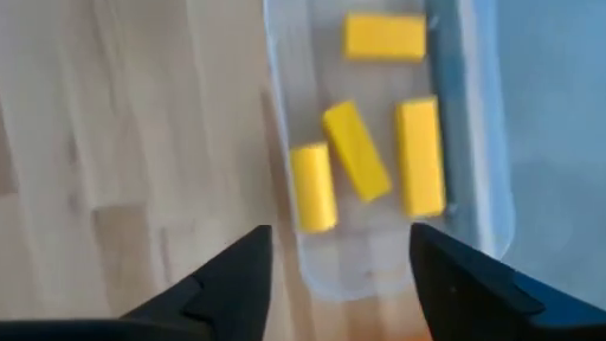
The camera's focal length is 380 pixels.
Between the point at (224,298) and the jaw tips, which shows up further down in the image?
The point at (224,298).
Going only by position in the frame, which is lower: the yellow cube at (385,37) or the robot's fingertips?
The robot's fingertips.
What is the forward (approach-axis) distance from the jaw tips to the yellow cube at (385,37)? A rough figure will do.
About 21cm.
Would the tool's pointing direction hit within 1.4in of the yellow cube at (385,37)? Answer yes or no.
no
